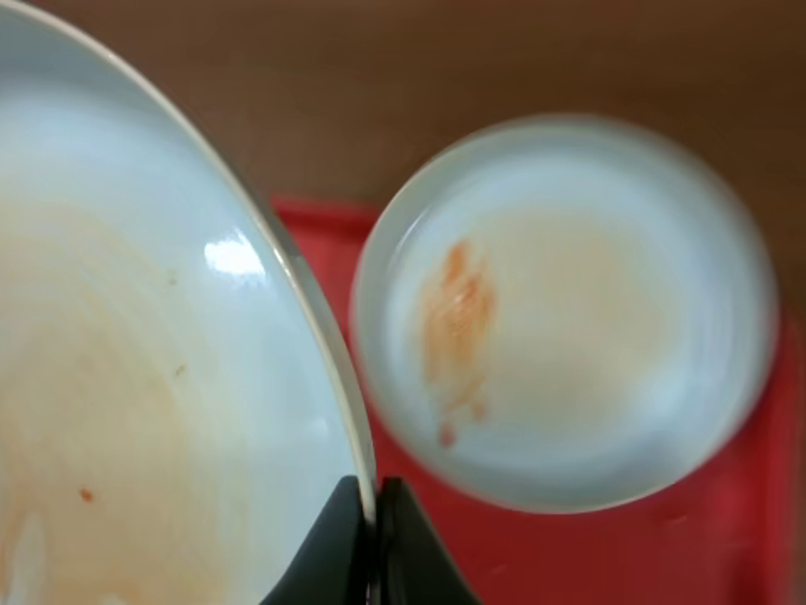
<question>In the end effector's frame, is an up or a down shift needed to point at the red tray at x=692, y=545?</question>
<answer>Down.</answer>
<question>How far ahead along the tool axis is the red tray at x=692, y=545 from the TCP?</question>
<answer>0.106 metres.</answer>
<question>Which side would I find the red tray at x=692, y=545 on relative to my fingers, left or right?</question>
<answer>Right.</answer>
